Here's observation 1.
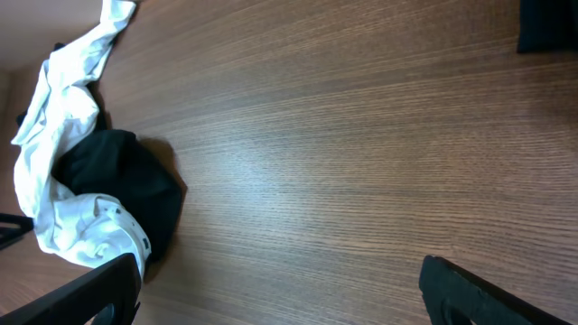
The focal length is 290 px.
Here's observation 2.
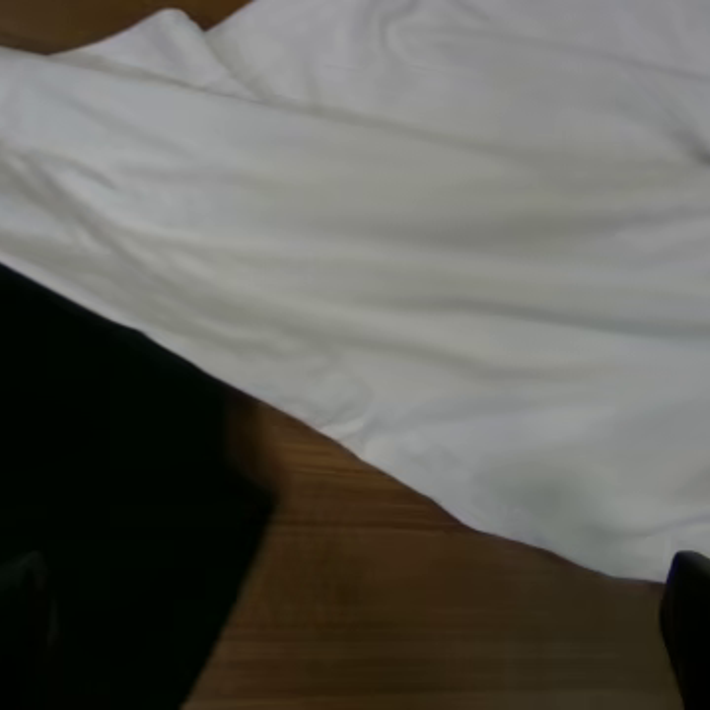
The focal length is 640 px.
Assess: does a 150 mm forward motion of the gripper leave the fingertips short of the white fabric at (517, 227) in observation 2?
Yes.
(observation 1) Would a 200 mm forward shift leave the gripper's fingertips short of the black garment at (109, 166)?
Yes.
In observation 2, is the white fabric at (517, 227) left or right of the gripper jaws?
Right.
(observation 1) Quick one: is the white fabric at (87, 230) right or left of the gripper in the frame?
Left.
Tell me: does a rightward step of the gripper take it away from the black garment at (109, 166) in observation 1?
Yes.
